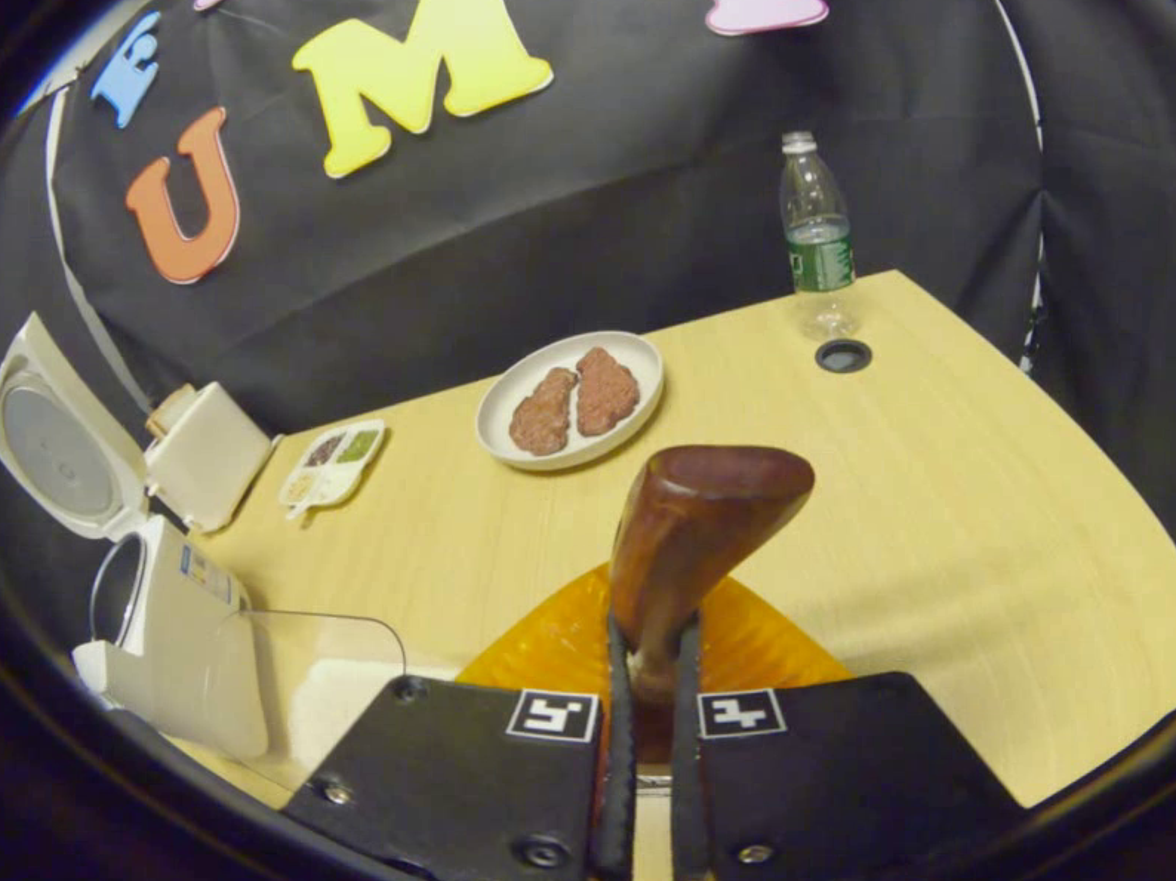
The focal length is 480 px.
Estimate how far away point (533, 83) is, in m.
0.487
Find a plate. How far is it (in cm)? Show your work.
Location: (634, 351)
Endpoints: (483, 446), (659, 358)
Apparent span = √((659 − 483)² + (446 − 358)²) = 197 px
True span ≈ 19.8 cm
Depth = focal length × true span / apparent span = 480 × 19.8 / 197 = 48.2 cm
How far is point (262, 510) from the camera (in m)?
0.470
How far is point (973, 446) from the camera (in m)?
0.277
